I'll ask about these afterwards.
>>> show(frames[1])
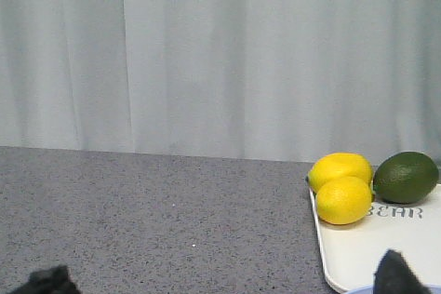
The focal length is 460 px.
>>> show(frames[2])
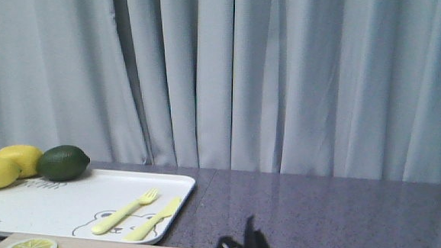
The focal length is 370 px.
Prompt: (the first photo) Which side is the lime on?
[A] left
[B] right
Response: B

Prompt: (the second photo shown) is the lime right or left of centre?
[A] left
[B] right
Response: A

